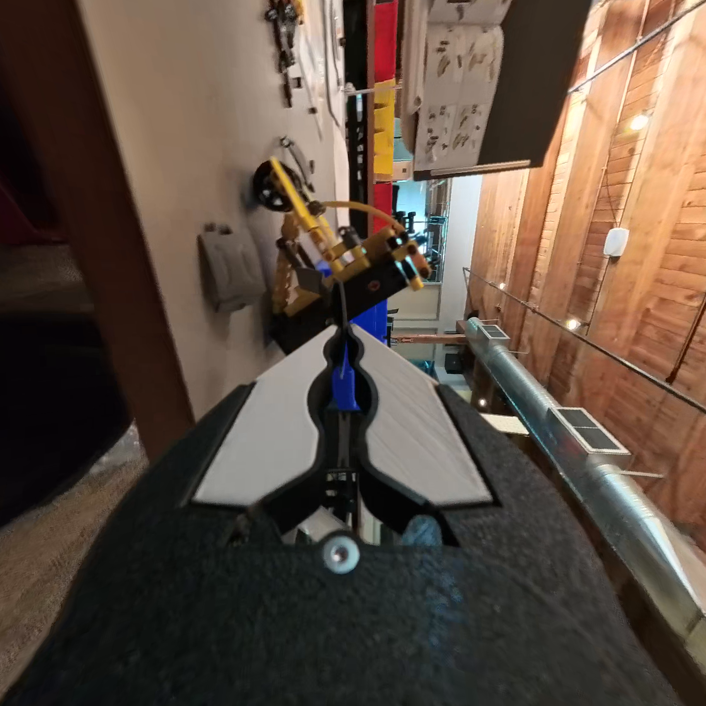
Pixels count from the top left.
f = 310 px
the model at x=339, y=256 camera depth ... 21.1 cm
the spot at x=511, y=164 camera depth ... 61.0 cm
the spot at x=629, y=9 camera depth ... 329.0 cm
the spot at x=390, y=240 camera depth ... 21.8 cm
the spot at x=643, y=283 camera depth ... 310.9 cm
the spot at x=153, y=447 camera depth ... 15.3 cm
